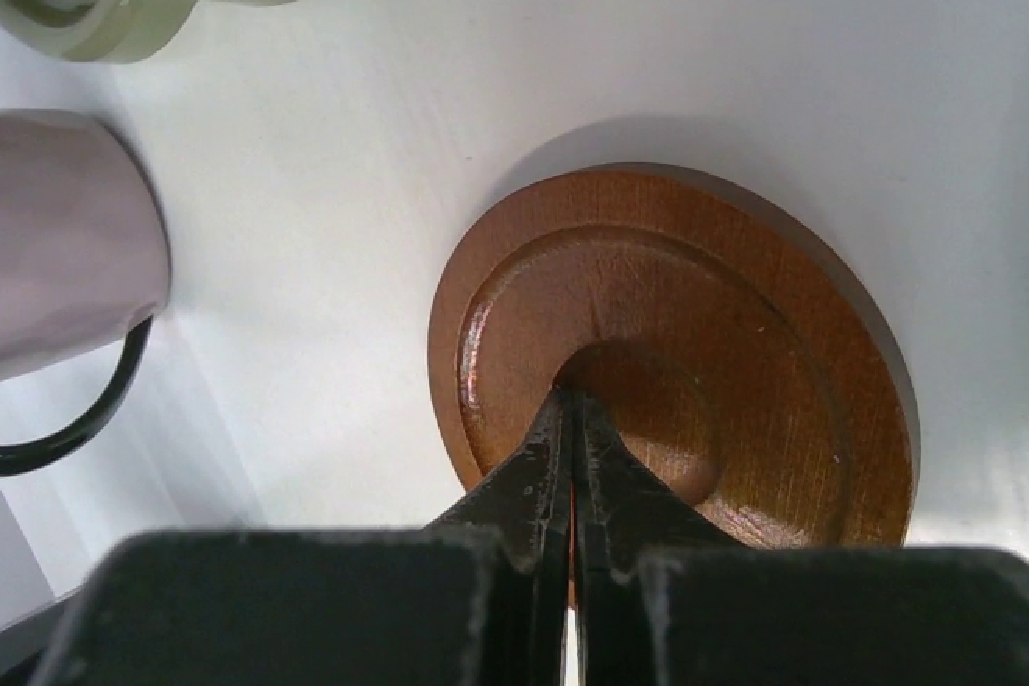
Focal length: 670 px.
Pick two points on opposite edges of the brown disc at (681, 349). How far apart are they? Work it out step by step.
Physical span ≈ 10.3 cm
Endpoints: (436, 300), (911, 396)
Span in the image = √((911 − 436)² + (396 − 300)²) = 485 px
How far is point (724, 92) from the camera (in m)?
0.119
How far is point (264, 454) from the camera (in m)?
0.249
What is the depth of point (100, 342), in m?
0.234
